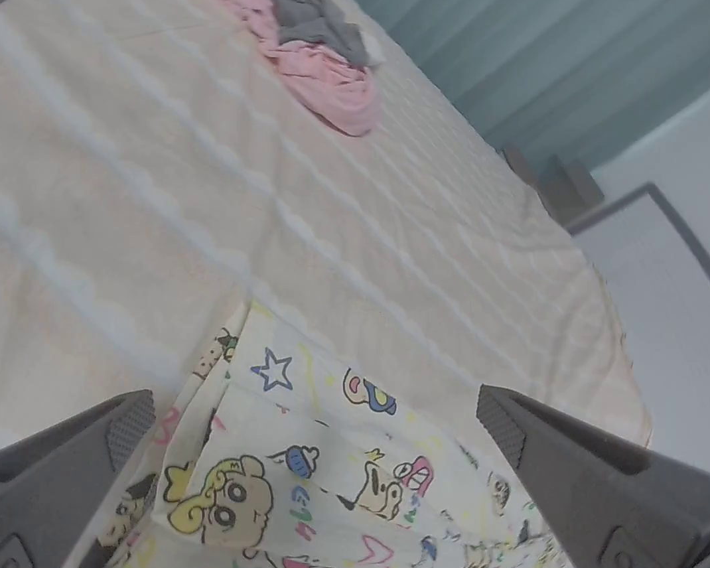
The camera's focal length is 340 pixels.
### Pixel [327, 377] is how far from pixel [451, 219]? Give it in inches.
14.7 in.

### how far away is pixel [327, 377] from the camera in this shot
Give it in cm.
21.6 cm.

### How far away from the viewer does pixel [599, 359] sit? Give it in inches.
24.0 in.

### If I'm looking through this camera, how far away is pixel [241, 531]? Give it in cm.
12.4 cm.

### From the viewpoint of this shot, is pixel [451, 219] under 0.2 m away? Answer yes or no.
No.

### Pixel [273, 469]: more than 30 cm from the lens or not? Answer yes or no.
No.

